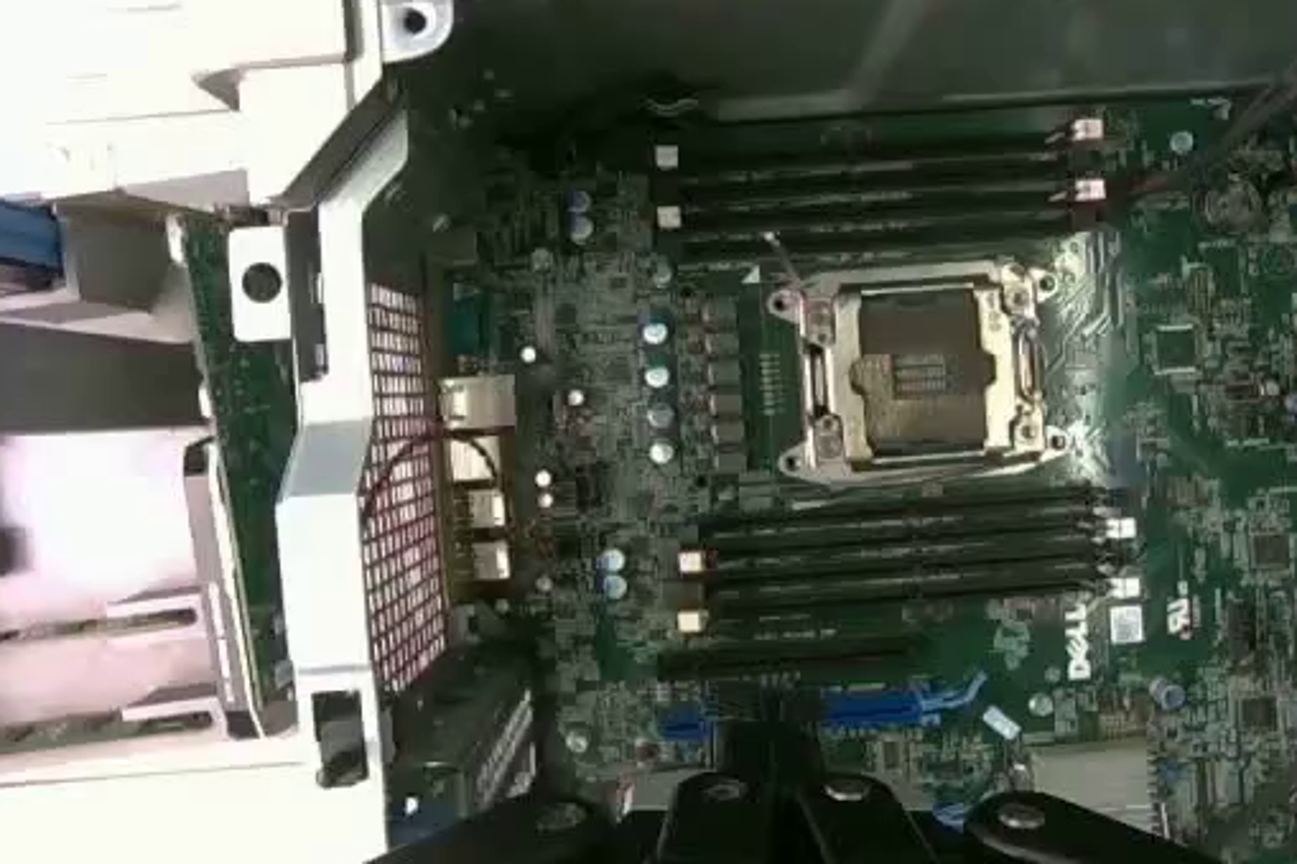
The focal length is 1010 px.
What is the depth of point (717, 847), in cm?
9.4
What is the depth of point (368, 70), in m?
0.207
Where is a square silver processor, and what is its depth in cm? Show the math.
Pixel: (926, 350)
Endpoints: (803, 380), (1041, 363)
Span in the image = √((1041 − 803)² + (380 − 363)²) = 239 px
Real span ≈ 8.5 cm
Distance = focal length × real span / span in the image = 1010 × 8.5 / 239 = 35.9 cm
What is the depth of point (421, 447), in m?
0.301
